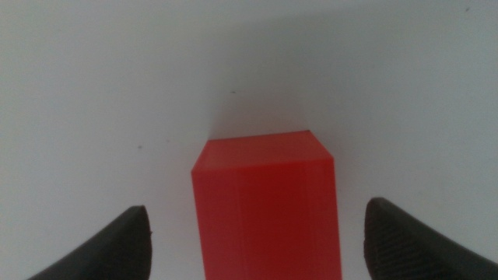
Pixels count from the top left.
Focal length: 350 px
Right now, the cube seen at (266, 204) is 0.015 m from the gripper tips.
